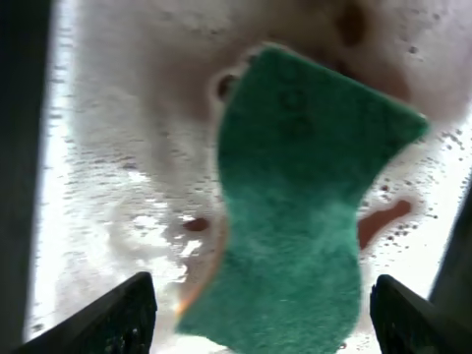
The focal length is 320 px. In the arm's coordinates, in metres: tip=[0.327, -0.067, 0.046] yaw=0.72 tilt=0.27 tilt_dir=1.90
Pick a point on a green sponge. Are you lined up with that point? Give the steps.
Green sponge: at (291, 198)
Spot straight below the gripper: (254, 252)
Offset right in the image ≈ 0.013 m
Offset up in the image ≈ 0.022 m
Image right, in the arm's axes = (cos(yaw), sin(yaw)) = (cos(0.72), sin(0.72)) = (0.752, 0.659)
Image up, in the arm's axes = (-sin(yaw), cos(yaw)) = (-0.659, 0.752)
Move = offset right · image right + offset up · image up = 0.013 · (0.752, 0.659) + 0.022 · (-0.659, 0.752) = (-0.005, 0.025) m
New position = tip + move = (0.327, -0.067) + (-0.005, 0.025) = (0.322, -0.042) m
Length of the move = √((-0.005)² + 0.025²) = 0.025 m
Lined up (within 0.02 m)? 0.025 ≥ 0.02, so no
